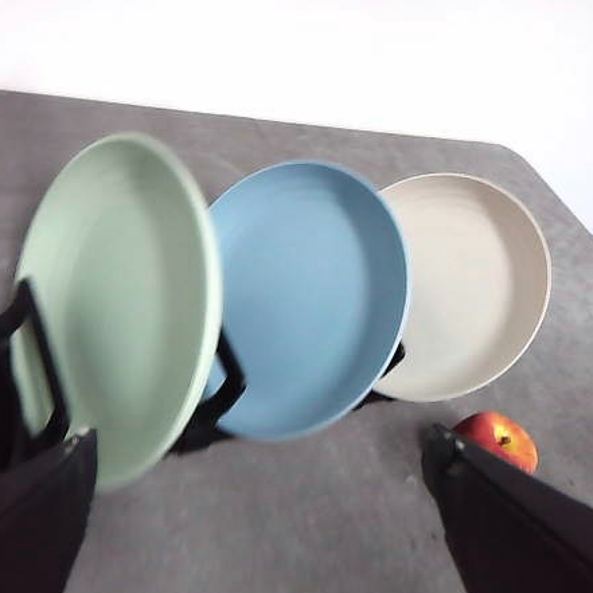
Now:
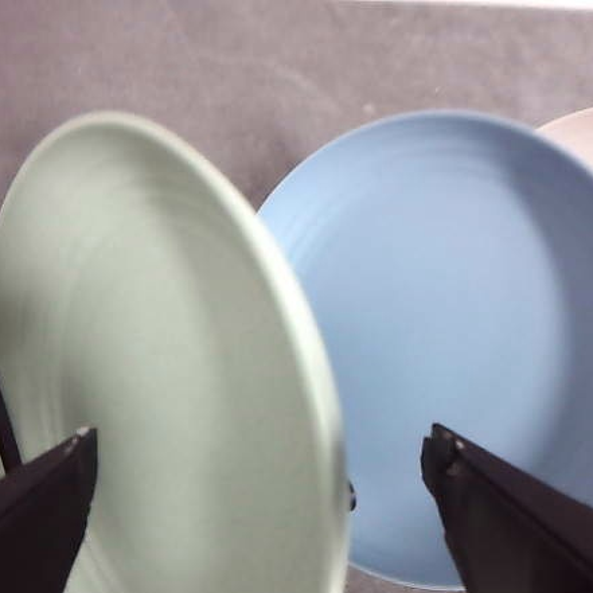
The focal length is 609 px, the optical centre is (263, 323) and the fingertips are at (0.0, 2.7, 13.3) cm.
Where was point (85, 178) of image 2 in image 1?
[93, 180]
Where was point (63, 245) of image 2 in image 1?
[75, 224]
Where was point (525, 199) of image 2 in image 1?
[349, 212]
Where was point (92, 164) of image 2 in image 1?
[104, 172]
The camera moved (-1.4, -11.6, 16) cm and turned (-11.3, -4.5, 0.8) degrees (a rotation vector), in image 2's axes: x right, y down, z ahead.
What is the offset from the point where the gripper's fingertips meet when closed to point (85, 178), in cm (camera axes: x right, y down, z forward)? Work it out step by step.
In image 1: (93, 180)
Lens distortion: small
Without the rotation = (93, 180) rotated by (11.3, 4.5, -0.8) degrees = (131, 52)
Shift in y = 52 - 178 = -126 px
Pixels from centre = 52 - 323 = -271 px
Depth = (focal length × move down - pixels from centre × move ahead) / shift = (609 × (-11.6) - (-271) × 16) / (-126) = (-7064.4 - (-4336)) / (-126) = -2728.4 / (-126) = 21.7 cm
Right of the camera = (x - centre x) × depth / focal length = (85 - 263) × 21.7 / 609 = -6.3 cm
Down from the camera = (y - centre y) × depth / focal length = (178 - 323) × 21.7 / 609 = -5.2 cm
From the fingertips = (right, down, depth) - fingertips = (-6.3, -5.2, 21.7) - (0.0, 2.7, 13.3) = (-6.3, -7.9, 8.4) cm
Is that point where the fingertips would close? no
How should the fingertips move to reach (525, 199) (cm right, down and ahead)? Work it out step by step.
In image 1: (349, 212)
Lens distortion: small
Without the rotation = (349, 212) rotated by (11.3, 4.5, -0.8) degrees = (403, 77)
Shift in x = 403 - 525 = -122 px
Pixels from centre = 403 - 263 = 140 px
Depth = (focal length × move right - pixels from centre × move ahead) / shift = (609 × (-1.4) - 140 × 16) / (-122) = (-852.6 - 2240) / (-122) = -3092.6 / (-122) = 25.3 cm
Right of the camera = (x - centre x) × depth / focal length = (525 - 263) × 25.3 / 609 = 10.9 cm
Down from the camera = (y - centre y) × depth / focal length = (199 - 323) × 25.3 / 609 = -5.2 cm
From the fingertips = (right, down, depth) - fingertips = (10.9, -5.2, 25.3) - (0.0, 2.7, 13.3) = (10.9, -7.9, 12.0) cm
Is that point where the fingertips would close? no
